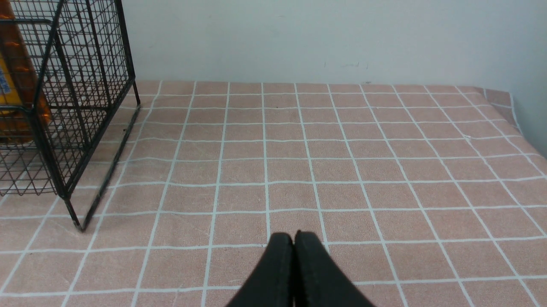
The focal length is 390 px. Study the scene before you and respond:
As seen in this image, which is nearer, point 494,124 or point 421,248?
point 421,248

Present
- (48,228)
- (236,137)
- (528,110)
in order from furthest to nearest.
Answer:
(528,110) > (236,137) > (48,228)

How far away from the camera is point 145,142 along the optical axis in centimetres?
45.2

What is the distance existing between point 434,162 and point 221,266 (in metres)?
0.263

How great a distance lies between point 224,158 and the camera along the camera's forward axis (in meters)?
0.436

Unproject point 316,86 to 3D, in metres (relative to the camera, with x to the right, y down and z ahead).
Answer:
(0.052, -0.110, 0.574)

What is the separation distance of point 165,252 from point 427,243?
0.228 meters

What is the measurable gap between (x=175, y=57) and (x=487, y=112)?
1.433 feet

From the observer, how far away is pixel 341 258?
1.086 feet

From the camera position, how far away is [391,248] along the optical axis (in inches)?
13.39

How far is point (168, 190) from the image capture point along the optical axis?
0.392 m

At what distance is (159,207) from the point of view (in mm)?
373

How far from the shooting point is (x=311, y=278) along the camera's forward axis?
8.7cm

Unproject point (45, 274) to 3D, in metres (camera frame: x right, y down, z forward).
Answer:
(-0.188, 0.091, 0.310)

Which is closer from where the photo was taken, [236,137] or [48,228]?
[48,228]

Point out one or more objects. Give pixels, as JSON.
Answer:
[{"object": "rack", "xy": [85, 94]}]

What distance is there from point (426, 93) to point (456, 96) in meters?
0.041

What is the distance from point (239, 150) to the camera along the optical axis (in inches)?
17.73
